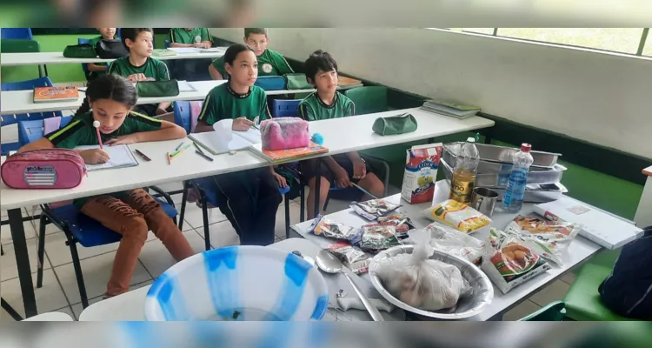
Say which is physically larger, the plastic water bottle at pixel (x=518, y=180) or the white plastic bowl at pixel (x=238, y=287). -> white plastic bowl
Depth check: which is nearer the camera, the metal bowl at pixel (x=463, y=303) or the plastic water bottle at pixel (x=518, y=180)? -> metal bowl
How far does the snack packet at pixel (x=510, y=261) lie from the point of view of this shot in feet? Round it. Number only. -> 5
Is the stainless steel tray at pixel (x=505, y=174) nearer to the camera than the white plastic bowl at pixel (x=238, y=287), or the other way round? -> white plastic bowl
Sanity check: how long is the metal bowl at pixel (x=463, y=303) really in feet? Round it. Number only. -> 1
